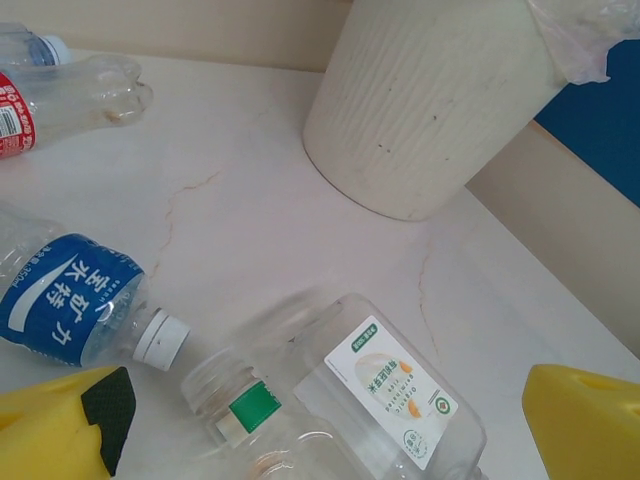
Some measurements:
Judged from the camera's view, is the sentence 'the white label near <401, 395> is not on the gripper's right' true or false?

false

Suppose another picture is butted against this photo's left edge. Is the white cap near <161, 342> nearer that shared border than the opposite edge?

yes

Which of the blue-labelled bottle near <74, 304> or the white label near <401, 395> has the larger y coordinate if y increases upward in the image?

the blue-labelled bottle

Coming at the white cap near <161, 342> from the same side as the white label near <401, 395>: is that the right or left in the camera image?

right

